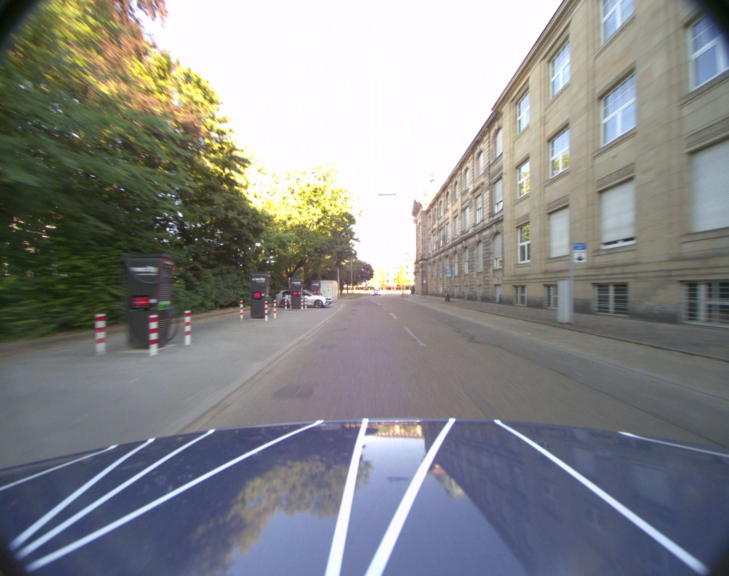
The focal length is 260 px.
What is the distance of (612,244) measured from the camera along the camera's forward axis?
1110cm

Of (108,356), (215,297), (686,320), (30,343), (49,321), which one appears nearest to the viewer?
(108,356)

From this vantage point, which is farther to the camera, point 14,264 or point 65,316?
point 65,316

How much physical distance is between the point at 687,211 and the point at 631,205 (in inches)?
82.5

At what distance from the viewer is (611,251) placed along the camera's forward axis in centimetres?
1120

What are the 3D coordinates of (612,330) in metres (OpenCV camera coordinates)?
(8.62, 1.39, 8.95)

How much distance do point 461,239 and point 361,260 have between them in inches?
1688

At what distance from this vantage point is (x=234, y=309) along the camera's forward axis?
55.7ft

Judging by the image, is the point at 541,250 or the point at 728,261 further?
the point at 541,250

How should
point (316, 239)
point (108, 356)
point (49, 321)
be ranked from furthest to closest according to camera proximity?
1. point (316, 239)
2. point (49, 321)
3. point (108, 356)

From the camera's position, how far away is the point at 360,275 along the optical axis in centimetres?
6541

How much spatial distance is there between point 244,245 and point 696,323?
21.3m

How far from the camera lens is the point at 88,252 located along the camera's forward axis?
26.2ft

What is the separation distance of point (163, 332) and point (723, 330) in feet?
50.7

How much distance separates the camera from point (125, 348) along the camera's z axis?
6.08 metres

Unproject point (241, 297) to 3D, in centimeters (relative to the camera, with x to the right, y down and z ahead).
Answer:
(-945, 51, 1945)

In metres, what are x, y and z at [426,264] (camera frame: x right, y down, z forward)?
(11.24, -4.86, 47.40)

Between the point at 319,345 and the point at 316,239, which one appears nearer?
the point at 319,345

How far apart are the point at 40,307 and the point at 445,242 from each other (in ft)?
119

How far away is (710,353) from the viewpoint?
5940 millimetres

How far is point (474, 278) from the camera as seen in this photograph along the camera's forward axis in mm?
25683

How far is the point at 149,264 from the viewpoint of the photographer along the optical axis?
6148mm

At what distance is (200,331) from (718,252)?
56.3 feet
